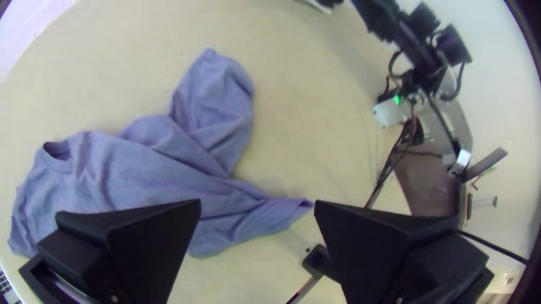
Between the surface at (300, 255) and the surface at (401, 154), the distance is 32.5 cm.
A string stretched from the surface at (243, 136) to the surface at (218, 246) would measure 14.3 cm.
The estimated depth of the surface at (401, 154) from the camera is 36.0 cm.
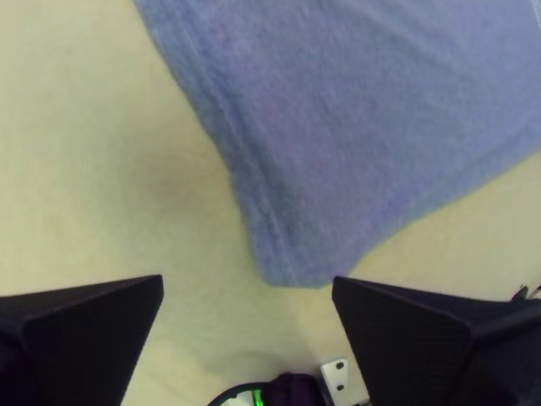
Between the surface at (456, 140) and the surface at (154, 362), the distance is 29.2 cm.
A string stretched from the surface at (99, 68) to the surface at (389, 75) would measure 17.2 cm.
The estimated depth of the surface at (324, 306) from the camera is 20.3 cm.
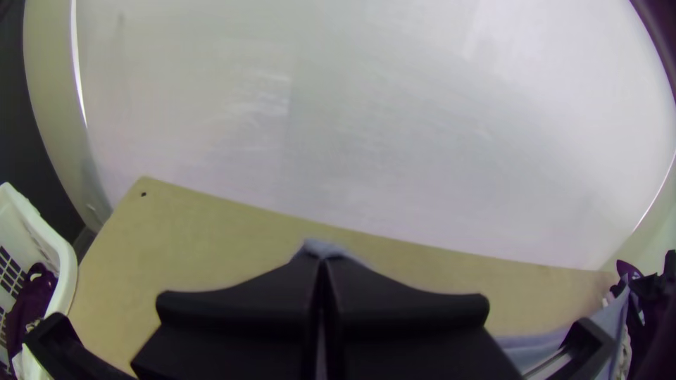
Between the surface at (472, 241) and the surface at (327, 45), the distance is 42.9 cm.
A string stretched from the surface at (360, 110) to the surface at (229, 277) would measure 23.8 cm.
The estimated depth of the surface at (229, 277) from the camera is 18.3 cm.
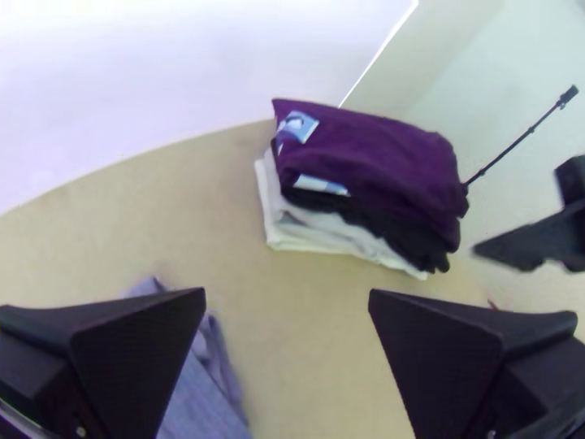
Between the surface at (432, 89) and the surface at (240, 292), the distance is 179.0 cm.
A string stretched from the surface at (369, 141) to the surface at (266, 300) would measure 24.2 cm.
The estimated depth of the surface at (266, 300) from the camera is 33.0 cm.
